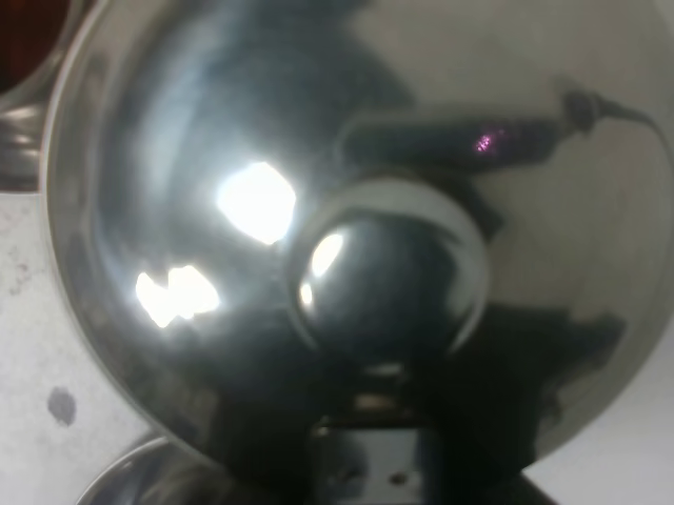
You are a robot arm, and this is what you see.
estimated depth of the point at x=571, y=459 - 7.6 in
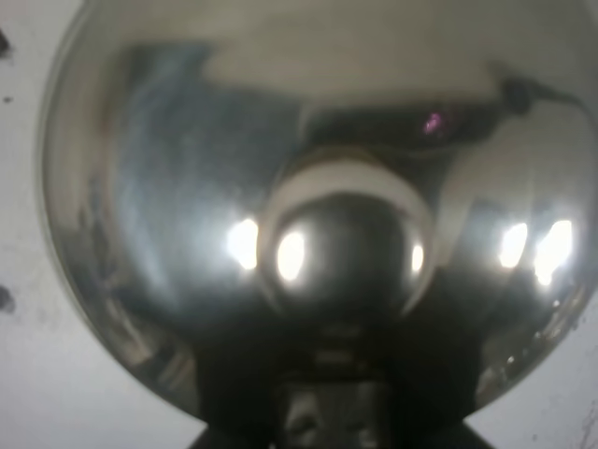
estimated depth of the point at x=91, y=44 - 6.2 in
